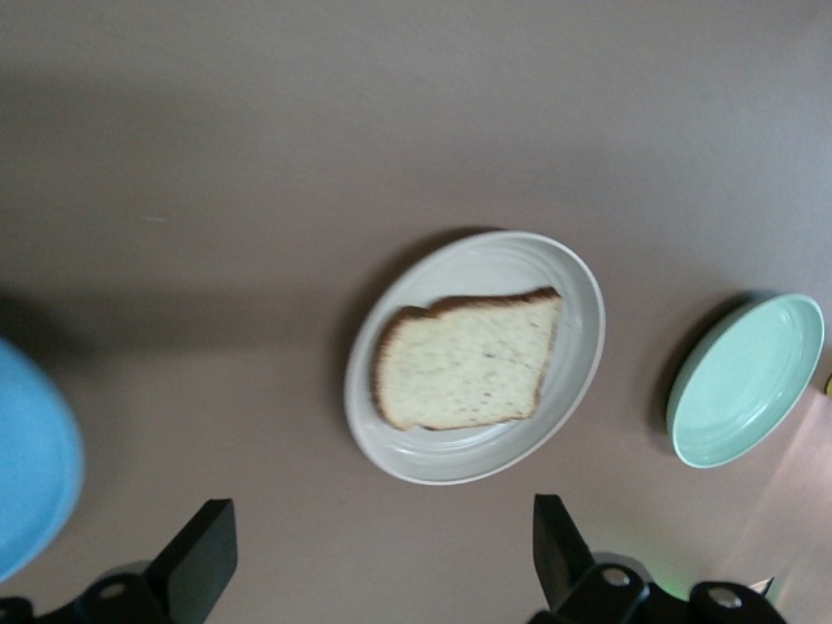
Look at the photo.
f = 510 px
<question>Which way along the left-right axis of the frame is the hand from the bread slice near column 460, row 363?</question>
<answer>Left</answer>
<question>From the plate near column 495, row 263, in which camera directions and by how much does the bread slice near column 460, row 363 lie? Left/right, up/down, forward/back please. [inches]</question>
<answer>Left: 0.9 inches, down: 2.7 inches and forward: 0.6 inches</answer>
